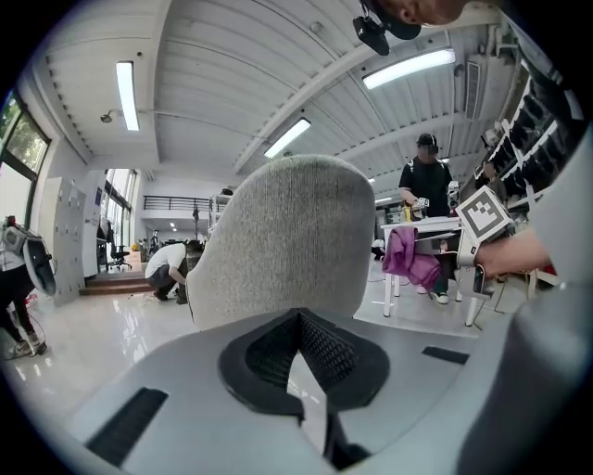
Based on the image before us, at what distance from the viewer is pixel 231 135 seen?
7.666 ft

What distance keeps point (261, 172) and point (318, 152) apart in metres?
3.79

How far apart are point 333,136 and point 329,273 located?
11.232ft

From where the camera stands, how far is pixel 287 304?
17.7cm

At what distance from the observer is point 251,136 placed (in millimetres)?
2451

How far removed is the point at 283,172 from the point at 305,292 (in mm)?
153

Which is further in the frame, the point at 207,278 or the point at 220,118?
the point at 220,118

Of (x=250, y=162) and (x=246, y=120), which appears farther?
(x=250, y=162)

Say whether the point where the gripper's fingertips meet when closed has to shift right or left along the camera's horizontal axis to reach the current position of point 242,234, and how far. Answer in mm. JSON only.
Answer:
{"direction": "left", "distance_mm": 72}

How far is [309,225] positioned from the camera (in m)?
0.17

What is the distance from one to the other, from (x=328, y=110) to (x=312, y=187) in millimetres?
2859

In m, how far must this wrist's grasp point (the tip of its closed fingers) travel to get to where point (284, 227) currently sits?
0.09

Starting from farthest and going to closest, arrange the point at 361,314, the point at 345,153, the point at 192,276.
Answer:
the point at 345,153, the point at 361,314, the point at 192,276

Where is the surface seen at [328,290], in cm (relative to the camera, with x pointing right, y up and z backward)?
(4.7, -7.4, -19.2)

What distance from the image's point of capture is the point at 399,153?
9.703 feet

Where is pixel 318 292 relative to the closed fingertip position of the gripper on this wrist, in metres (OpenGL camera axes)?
(0.023, -0.020, -0.076)

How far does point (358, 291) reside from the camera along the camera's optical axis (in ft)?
0.78

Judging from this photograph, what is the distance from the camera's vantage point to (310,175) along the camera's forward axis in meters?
0.15

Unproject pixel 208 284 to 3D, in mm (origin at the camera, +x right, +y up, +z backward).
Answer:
(-128, -66, -181)

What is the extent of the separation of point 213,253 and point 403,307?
1.65 metres

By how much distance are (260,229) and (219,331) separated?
4.34 inches

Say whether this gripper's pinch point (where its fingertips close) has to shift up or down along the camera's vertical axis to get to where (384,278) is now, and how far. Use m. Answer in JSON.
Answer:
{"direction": "down", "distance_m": 0.616}

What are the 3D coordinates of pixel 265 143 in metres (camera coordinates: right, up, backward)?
(-0.671, 2.123, -2.722)

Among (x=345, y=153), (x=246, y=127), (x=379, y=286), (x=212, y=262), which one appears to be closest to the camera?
(x=212, y=262)

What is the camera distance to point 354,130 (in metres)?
2.38

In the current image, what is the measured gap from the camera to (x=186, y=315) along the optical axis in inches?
46.12

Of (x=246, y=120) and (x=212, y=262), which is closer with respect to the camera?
(x=212, y=262)
